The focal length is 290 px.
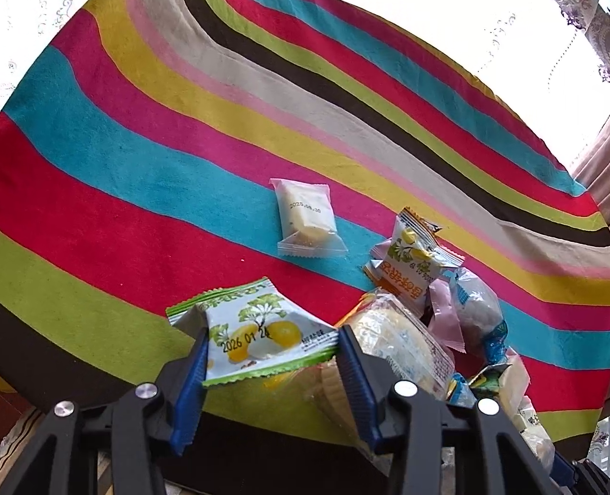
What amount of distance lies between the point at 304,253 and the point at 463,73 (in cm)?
51.5

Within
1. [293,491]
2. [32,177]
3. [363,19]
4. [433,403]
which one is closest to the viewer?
[433,403]

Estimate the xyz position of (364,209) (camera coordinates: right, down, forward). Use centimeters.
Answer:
(5.6, -3.6, 26.9)

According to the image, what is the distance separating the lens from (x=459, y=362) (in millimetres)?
208

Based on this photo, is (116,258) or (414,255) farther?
(414,255)

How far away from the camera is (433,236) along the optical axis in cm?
20.3

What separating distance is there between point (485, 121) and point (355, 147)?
348 mm

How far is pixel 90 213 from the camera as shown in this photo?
6.38 inches

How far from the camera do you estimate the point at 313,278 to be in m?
0.203

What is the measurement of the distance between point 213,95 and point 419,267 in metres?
0.251

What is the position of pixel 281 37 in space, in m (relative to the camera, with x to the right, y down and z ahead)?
(-0.026, -0.302, 0.338)

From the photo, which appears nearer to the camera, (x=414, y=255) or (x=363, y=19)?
(x=414, y=255)

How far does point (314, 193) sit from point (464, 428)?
197mm

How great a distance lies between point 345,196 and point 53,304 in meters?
0.249

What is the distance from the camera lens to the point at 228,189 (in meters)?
0.220

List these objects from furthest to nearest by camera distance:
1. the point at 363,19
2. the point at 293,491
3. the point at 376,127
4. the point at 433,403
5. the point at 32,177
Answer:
the point at 363,19
the point at 376,127
the point at 32,177
the point at 293,491
the point at 433,403

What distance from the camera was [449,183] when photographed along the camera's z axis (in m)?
0.380

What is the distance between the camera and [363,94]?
370 millimetres

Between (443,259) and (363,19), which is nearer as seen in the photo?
(443,259)

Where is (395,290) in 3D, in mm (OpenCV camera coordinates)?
(71, 32, 219)

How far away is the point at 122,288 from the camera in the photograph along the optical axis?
14.7 cm

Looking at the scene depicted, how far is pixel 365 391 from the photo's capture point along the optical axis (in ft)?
0.256

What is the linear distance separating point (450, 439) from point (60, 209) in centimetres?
24.7
